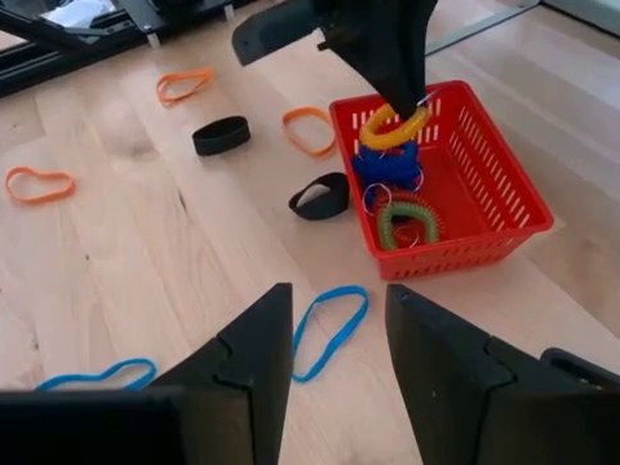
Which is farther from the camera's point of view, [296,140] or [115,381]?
[296,140]

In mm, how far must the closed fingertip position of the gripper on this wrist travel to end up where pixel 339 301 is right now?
189

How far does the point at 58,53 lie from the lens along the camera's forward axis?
500 mm

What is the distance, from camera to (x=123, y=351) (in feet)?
0.941

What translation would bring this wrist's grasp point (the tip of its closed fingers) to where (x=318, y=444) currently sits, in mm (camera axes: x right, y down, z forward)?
(-5, 105, 133)

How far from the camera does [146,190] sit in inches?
14.82

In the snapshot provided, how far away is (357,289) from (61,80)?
17.70 inches

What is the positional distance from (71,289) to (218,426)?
0.331m

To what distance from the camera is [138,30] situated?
0.516m

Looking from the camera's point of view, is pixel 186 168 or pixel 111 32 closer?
pixel 186 168

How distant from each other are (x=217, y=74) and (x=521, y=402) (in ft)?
1.592

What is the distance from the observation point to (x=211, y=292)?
30.9 cm

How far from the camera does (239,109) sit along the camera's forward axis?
434mm

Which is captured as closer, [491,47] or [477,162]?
[477,162]

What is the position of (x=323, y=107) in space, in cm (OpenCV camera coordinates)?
(1.3, -12.6, 42.2)

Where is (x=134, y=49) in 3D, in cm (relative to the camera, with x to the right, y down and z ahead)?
(-22.2, -23.2, 52.4)

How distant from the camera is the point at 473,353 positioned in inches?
2.75

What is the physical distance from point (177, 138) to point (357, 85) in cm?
19.3

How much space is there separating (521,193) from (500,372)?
0.243m

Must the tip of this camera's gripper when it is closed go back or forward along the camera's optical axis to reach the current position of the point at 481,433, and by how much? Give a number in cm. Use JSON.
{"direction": "back", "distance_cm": 4.7}

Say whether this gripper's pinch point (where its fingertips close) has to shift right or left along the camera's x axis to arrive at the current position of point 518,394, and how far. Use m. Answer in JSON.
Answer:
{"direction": "right", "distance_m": 0.019}

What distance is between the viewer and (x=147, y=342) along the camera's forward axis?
0.950 feet

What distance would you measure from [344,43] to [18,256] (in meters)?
0.311

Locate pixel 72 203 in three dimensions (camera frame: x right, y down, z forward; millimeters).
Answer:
(-215, -26, 375)

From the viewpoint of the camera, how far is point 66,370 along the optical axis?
0.928 ft

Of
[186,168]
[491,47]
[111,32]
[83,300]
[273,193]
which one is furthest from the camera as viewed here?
[111,32]

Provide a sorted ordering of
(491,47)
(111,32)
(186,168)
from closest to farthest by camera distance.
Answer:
(186,168)
(491,47)
(111,32)
